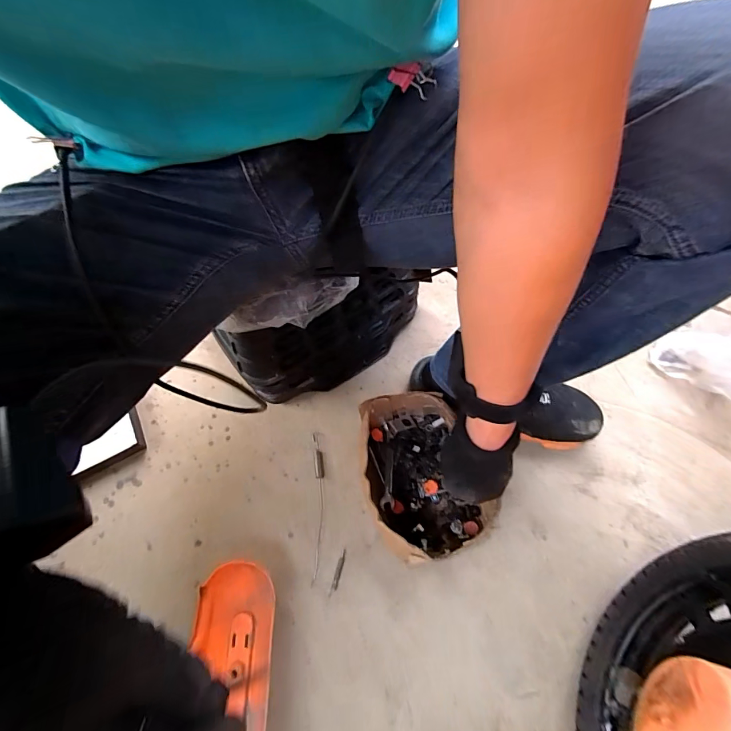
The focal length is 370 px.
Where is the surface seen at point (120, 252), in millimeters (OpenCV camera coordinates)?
(-186, -86, 284)

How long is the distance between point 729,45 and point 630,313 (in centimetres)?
17.6

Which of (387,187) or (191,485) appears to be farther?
(191,485)

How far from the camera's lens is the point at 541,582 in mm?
493

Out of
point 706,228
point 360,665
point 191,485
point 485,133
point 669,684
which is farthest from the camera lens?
point 191,485

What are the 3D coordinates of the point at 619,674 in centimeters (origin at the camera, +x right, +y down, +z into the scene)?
(27.9, 34.0, 41.2)

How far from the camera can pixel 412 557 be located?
0.442m

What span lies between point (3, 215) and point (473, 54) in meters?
0.310

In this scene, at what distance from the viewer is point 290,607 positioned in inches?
19.77

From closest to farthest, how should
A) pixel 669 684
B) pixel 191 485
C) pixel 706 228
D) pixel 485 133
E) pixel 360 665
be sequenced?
pixel 485 133 → pixel 706 228 → pixel 669 684 → pixel 360 665 → pixel 191 485

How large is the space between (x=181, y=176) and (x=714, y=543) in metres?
0.598

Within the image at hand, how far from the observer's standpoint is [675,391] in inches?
23.50

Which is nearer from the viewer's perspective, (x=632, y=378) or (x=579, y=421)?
(x=579, y=421)

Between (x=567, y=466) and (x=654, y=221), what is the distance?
1.352 ft

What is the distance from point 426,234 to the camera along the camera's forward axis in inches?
12.76

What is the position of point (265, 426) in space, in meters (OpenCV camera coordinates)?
(-0.161, 0.098, 0.604)

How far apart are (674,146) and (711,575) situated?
41.0cm

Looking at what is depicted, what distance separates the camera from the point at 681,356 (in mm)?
598

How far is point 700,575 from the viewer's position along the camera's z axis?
0.383m

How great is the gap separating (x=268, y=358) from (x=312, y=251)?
20.1cm

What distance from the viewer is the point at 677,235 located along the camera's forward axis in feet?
0.752

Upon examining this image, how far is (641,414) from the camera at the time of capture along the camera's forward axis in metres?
0.580

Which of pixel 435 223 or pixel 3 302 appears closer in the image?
pixel 3 302
